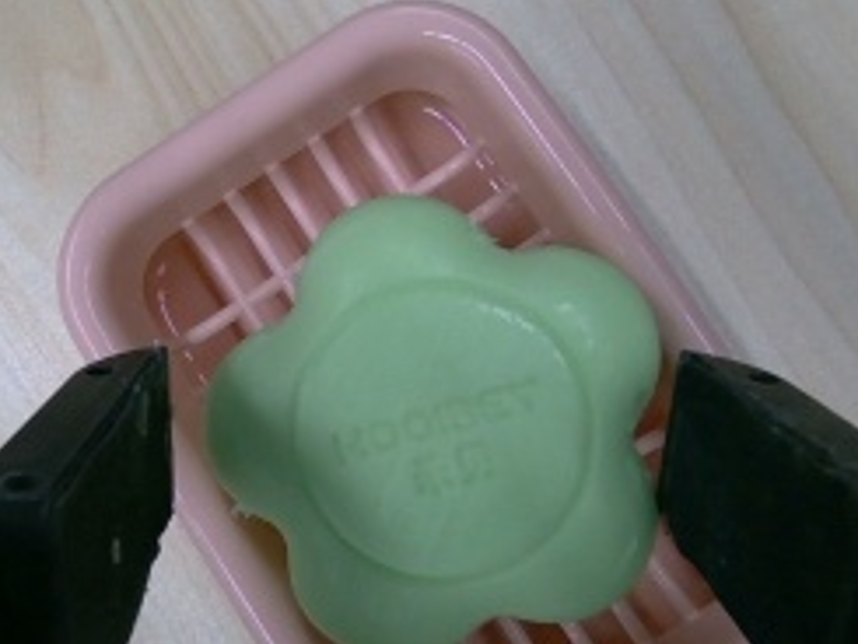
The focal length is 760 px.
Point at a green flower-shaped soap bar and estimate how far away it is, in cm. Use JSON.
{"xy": [439, 425], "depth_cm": 9.8}
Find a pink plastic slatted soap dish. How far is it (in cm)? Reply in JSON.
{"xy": [127, 218], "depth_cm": 12.4}
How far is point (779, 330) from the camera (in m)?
0.14
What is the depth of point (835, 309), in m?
0.14
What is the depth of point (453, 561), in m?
0.10
